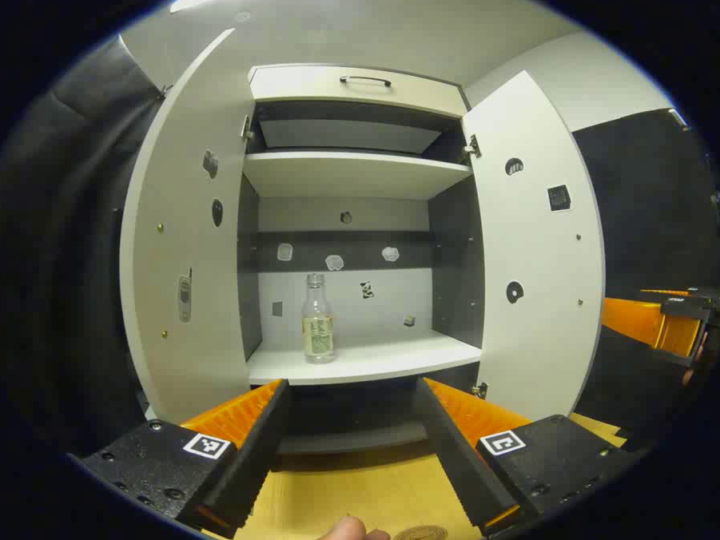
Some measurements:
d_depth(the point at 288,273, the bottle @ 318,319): 18.7 cm
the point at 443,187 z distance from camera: 61.0 cm
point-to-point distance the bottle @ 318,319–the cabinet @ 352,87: 56.5 cm
